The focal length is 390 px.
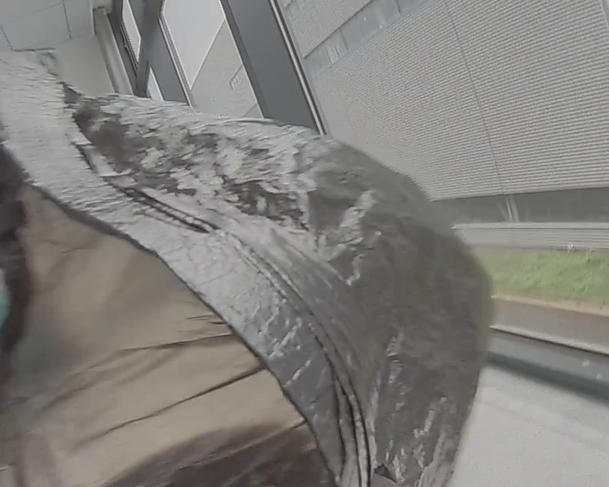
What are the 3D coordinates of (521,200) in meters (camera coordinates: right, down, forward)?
(0.486, -0.105, 0.785)

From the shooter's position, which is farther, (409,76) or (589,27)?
(409,76)

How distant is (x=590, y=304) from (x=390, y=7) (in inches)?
33.65

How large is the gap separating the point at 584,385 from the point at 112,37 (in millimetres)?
4260

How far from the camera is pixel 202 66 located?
201.6 cm

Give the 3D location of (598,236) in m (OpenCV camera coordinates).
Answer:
(0.597, -0.024, 0.652)

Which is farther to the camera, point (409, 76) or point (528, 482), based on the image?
point (409, 76)

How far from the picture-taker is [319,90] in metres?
1.26

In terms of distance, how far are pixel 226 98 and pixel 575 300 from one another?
5.838 ft

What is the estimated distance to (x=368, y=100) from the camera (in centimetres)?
108.3

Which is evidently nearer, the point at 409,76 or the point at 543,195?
the point at 543,195

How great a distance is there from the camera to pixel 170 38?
2292mm

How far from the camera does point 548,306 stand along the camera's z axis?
83.0 cm

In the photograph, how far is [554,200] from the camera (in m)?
0.71

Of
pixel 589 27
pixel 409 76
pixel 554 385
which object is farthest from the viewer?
pixel 409 76

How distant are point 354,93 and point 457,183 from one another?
0.43 meters

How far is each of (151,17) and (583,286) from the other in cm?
277.2

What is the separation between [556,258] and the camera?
76.4 centimetres

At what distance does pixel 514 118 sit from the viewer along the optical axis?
0.71 m

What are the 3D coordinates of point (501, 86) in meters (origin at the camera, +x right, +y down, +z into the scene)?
(0.400, -0.332, 0.706)

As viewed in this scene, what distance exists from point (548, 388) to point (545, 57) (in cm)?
68.9

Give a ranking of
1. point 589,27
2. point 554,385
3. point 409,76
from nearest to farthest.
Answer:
point 589,27 < point 554,385 < point 409,76

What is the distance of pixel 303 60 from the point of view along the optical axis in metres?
1.24
